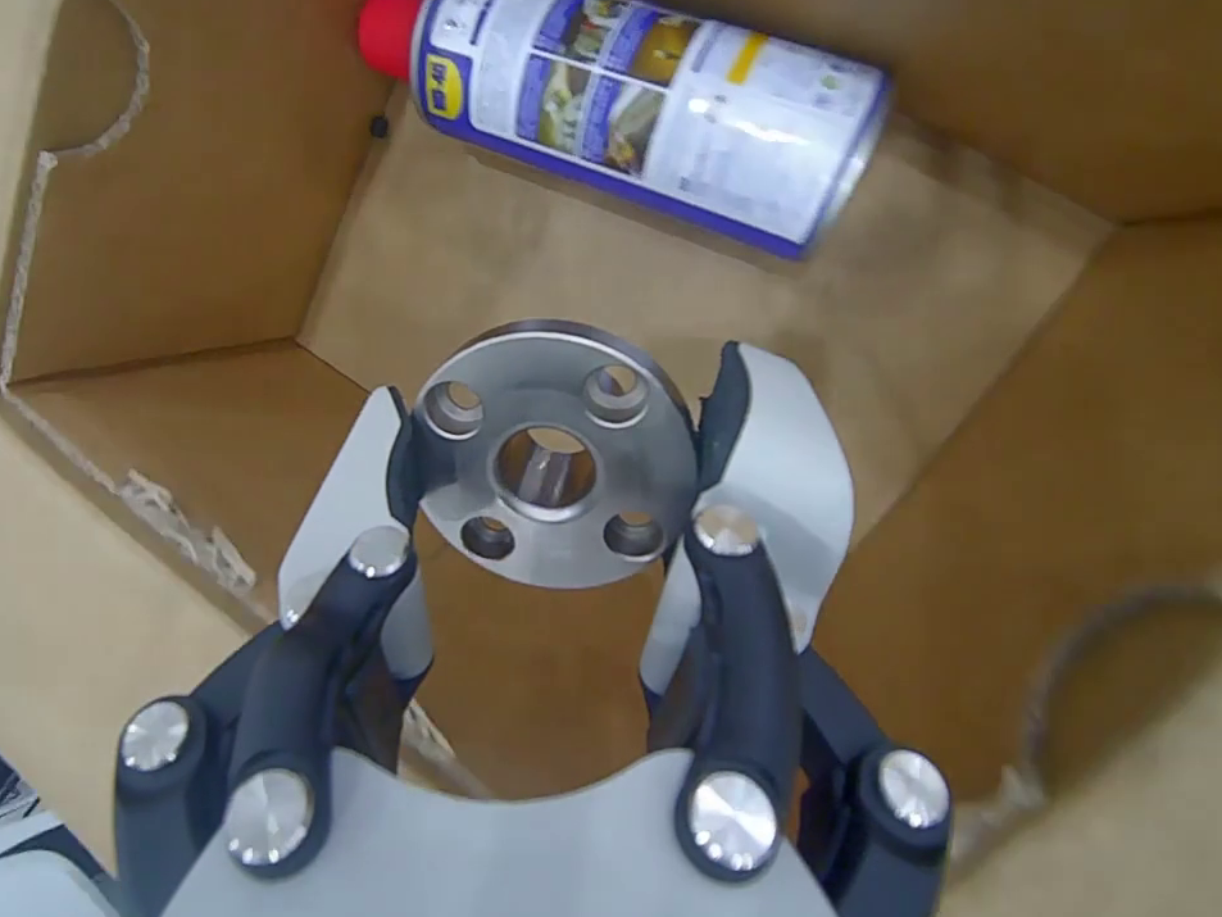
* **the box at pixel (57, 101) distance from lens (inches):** 6.7
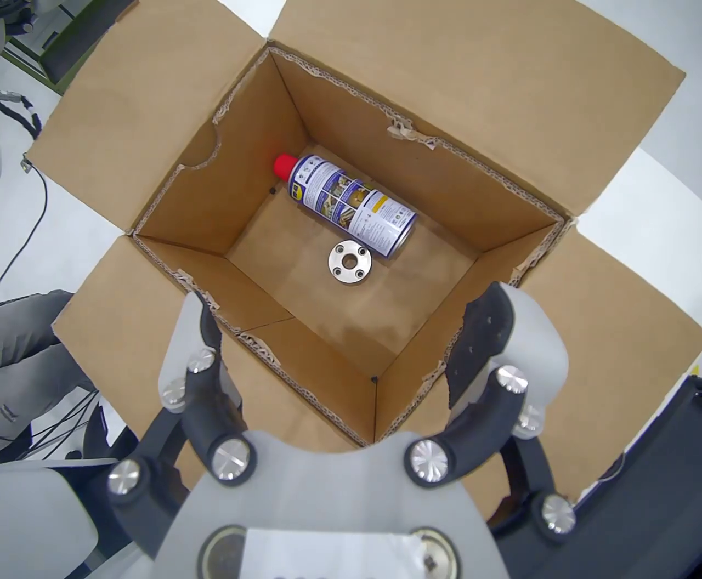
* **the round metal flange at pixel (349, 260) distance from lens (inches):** 14.3
